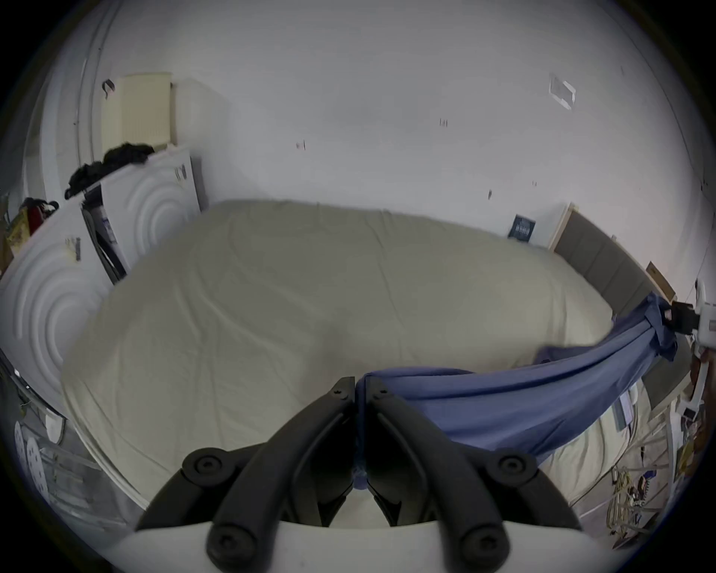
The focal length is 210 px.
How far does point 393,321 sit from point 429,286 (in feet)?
0.562

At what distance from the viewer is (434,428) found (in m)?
0.062

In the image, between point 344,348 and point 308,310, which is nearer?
point 344,348

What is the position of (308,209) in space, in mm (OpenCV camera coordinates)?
(-215, -336, 859)

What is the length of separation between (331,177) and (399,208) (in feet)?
1.219

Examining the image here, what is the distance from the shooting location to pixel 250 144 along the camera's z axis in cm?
82.2

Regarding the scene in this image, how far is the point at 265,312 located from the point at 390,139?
2.918 feet

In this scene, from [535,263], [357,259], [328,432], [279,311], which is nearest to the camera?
[328,432]

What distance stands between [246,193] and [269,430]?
1.150m

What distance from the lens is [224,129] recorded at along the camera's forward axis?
75.3 cm

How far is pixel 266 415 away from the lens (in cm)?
27.1

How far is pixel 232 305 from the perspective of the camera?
419mm

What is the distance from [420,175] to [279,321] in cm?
90.6

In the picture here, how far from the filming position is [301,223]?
0.746 meters

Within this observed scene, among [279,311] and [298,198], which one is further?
[298,198]

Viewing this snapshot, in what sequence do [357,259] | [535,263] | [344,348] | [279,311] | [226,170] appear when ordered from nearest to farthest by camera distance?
[344,348] → [279,311] → [357,259] → [535,263] → [226,170]

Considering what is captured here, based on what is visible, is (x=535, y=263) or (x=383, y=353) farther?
(x=535, y=263)

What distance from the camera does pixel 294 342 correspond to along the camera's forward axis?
0.376 m

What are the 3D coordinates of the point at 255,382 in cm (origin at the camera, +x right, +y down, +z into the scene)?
(-17.3, 16.1, 30.7)

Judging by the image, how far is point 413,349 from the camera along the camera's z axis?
0.391m

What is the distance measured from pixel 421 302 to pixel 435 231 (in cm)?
47.0

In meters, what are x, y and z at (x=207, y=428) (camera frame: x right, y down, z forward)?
(-0.238, 0.223, 0.229)

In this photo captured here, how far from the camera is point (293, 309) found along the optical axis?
1.429 ft
